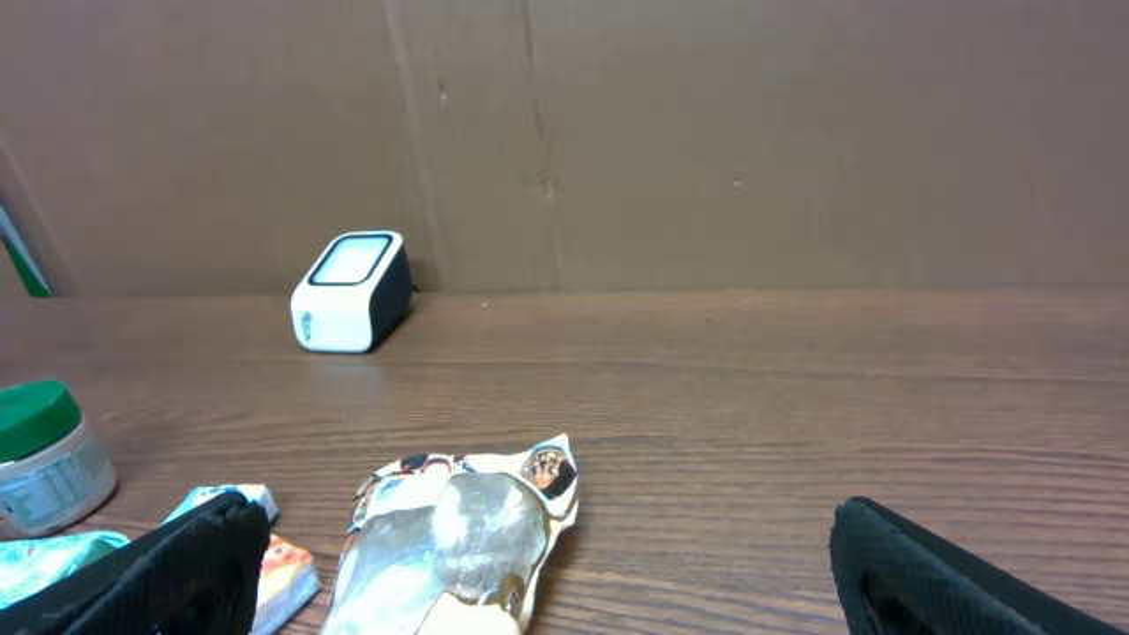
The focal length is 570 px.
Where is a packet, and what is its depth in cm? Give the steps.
Pixel: (461, 514)
Endpoints: (348, 535), (558, 535)
Size in the image = 558 − 348 = 210 px
Actual size ≈ 11.8 cm
Depth = focal length × actual size / size in the image = 570 × 11.8 / 210 = 32.0 cm
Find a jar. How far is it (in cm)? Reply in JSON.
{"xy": [57, 470], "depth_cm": 36.7}
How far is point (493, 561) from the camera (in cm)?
27.5
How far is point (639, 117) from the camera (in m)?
0.553
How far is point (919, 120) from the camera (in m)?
0.499
